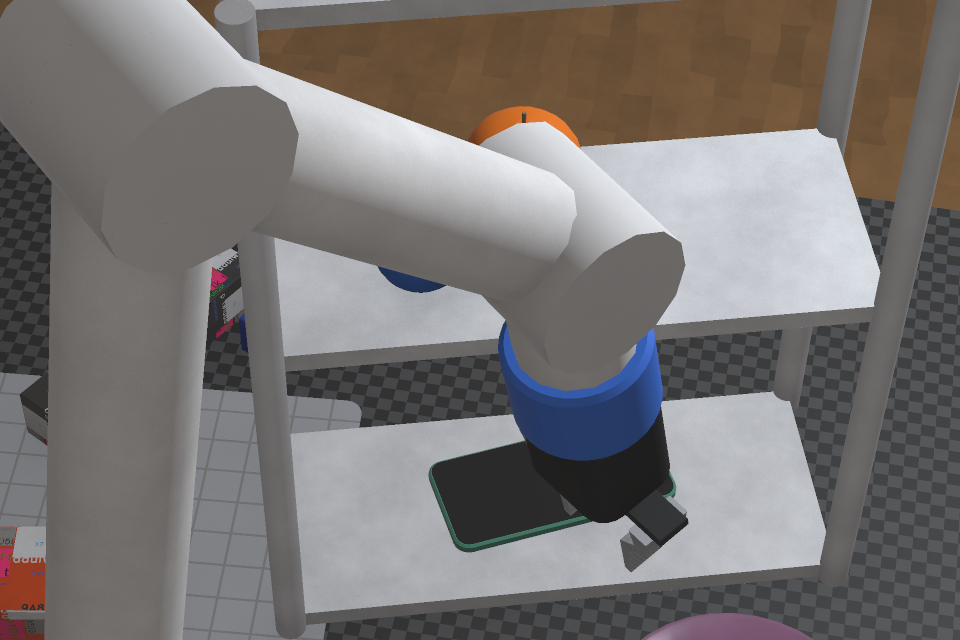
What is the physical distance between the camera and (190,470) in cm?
88.1

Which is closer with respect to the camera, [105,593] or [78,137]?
[78,137]

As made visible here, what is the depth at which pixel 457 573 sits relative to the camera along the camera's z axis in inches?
59.51

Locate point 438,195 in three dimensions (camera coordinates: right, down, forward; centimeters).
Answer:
(-1.6, -4.8, 86.5)

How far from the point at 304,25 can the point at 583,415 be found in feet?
0.813

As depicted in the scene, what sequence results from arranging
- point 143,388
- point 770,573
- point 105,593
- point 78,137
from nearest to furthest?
point 78,137
point 143,388
point 105,593
point 770,573

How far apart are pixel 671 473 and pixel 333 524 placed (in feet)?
0.781

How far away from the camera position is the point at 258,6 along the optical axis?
1105 mm

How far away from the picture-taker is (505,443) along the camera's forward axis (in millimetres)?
1587

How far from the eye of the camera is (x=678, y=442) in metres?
1.589

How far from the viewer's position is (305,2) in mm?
1108

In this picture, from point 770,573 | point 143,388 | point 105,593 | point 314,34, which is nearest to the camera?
point 143,388

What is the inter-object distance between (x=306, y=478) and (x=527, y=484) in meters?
0.154

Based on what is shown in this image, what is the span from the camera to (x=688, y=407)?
1611 millimetres

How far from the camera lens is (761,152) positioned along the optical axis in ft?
4.637

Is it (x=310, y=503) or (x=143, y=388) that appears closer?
(x=143, y=388)

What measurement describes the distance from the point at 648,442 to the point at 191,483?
27.3 centimetres

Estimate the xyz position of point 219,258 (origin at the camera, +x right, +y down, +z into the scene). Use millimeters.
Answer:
(-192, -45, 1662)

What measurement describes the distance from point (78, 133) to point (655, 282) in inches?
12.47

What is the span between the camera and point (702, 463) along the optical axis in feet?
5.173

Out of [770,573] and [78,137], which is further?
[770,573]

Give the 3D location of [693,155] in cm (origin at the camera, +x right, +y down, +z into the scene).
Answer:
(13.4, -10.3, 141.1)

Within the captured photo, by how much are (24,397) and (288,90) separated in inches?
32.31
